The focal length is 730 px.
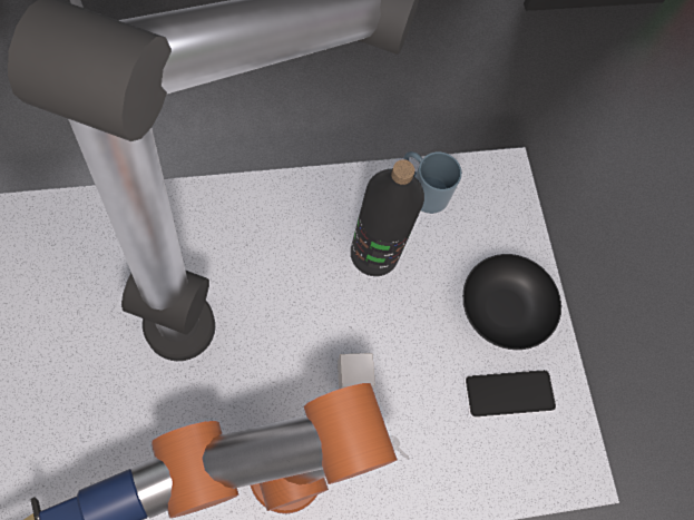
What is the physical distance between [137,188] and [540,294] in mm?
794

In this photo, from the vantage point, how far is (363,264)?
1238 mm

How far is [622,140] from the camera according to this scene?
2216 mm

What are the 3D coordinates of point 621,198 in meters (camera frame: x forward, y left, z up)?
(2.142, -0.806, 0.180)

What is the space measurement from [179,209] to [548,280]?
2.152 feet

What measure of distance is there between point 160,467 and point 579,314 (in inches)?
55.64

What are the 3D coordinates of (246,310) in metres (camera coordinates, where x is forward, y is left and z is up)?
(1.228, 0.170, -0.085)

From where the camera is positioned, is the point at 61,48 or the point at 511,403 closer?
the point at 61,48

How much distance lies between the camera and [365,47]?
2.253 metres

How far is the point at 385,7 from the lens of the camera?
0.821 metres

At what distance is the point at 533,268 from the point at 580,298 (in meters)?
0.814

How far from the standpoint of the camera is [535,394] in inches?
47.77

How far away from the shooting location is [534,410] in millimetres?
1204

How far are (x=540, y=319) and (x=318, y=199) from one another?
0.445 m

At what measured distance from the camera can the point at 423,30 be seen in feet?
7.538

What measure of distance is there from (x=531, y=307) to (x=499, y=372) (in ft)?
0.441

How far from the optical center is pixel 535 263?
4.140ft

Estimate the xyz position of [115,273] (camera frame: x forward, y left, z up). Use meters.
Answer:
(1.230, 0.393, -0.023)

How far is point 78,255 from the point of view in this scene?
48.64 inches
